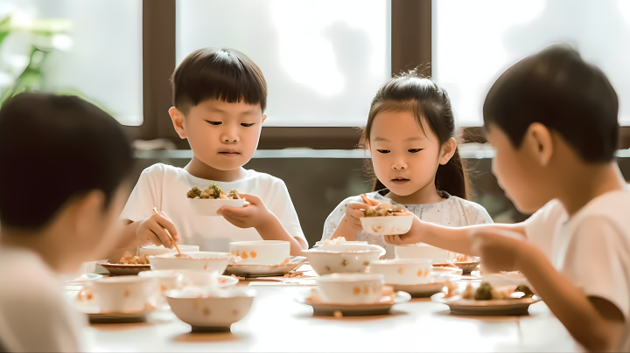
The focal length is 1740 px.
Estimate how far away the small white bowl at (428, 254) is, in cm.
301.0
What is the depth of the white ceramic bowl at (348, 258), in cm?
282.4
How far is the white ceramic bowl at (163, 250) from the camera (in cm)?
300.2
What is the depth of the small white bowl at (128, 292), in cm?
253.7
